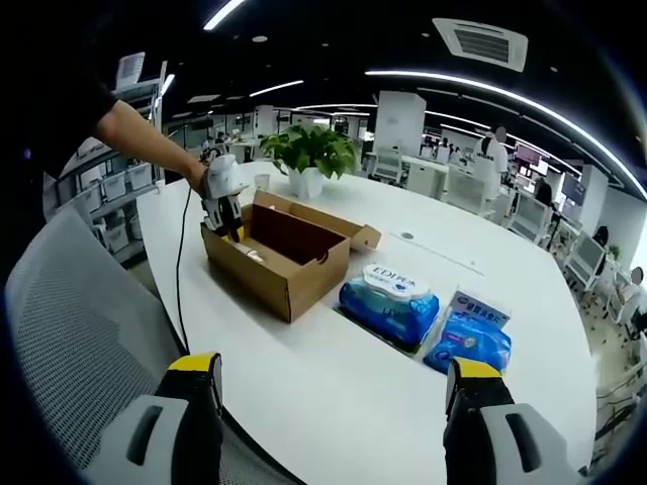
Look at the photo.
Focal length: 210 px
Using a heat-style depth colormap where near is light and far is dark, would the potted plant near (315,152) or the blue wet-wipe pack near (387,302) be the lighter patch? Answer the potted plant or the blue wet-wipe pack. The blue wet-wipe pack
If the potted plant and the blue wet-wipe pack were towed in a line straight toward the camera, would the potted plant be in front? No
